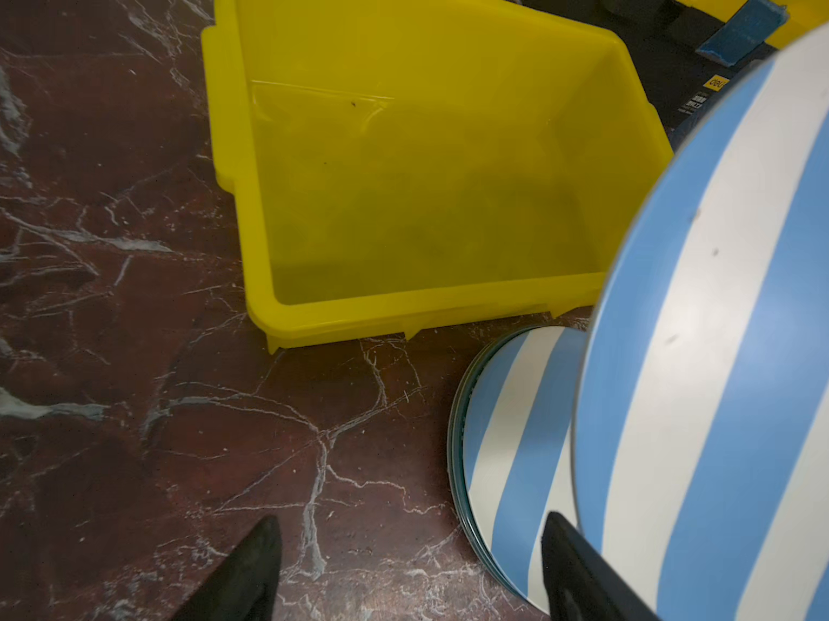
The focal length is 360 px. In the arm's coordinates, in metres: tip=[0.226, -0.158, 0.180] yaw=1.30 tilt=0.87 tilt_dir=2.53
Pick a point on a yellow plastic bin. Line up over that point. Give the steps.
Yellow plastic bin: pixel (442, 152)
Spot straight below the gripper: (312, 488)
Error right in the picture ≈ 0.100 m
Error up in the picture ≈ 0.284 m
Picture right, in the arm's axes = (cos(yaw), sin(yaw)) = (cos(1.30), sin(1.30)) = (0.267, 0.964)
Picture up, in the arm's axes = (-sin(yaw), cos(yaw)) = (-0.964, 0.267)
Move = error right · picture right + error up · picture up = 0.100 · (0.267, 0.964) + 0.284 · (-0.964, 0.267) = (-0.247, 0.172) m
Goal = tip + move = (0.226, -0.158) + (-0.247, 0.172) = (-0.021, 0.014) m
Length of the move = √((-0.247)² + 0.172²) = 0.301 m
Lined up to begin with (within 0.02 m)? 0.301 ≥ 0.02, so no
